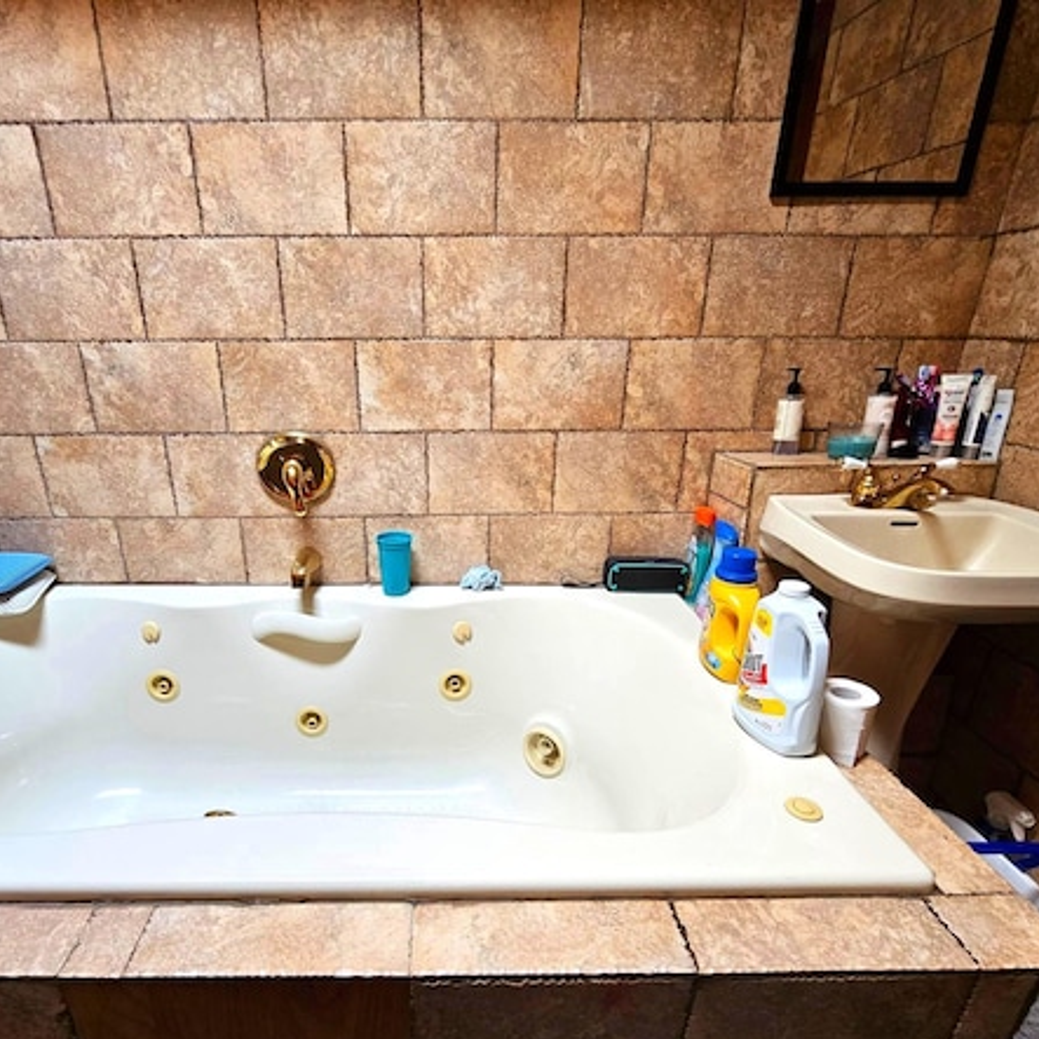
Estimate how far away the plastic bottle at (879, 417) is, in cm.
120.8
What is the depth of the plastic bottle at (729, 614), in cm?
98.4
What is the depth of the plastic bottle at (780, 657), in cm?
82.4
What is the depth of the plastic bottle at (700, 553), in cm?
129.7
